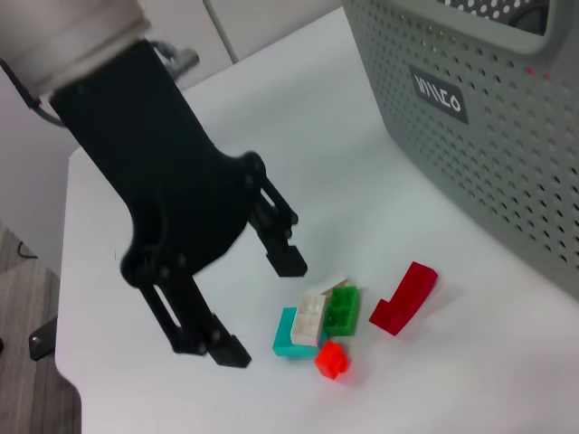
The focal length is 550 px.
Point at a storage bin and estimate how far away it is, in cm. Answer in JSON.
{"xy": [507, 135], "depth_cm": 26.0}
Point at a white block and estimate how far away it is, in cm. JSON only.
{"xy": [313, 316], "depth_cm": 33.2}
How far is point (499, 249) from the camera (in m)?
0.340
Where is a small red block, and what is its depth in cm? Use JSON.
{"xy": [333, 358], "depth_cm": 31.3}
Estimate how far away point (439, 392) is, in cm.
29.0
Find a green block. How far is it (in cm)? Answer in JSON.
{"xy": [342, 309], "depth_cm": 34.1}
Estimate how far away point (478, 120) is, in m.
0.274
